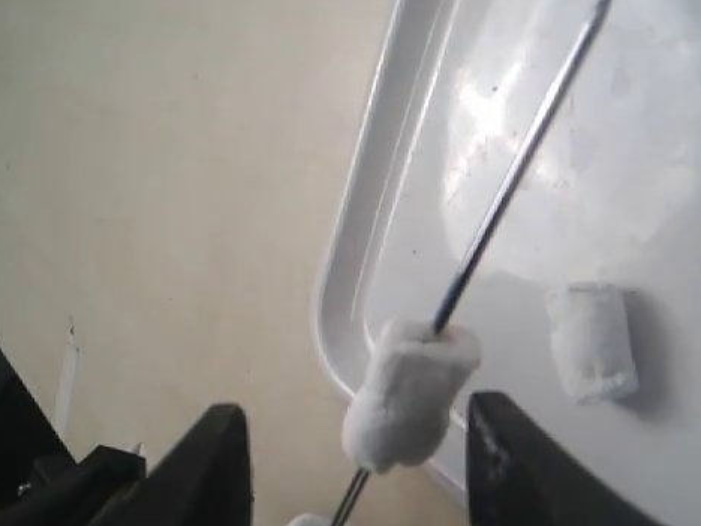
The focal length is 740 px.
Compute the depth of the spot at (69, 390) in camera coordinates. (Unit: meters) About 0.463 meters from the camera.
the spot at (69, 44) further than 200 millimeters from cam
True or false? True.
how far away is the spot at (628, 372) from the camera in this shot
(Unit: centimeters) Approximately 18.2 centimeters.
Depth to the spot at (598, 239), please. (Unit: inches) I'd say 7.6 inches.
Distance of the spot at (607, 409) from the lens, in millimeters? 190 millimeters or so.
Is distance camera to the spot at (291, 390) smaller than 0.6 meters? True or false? True.
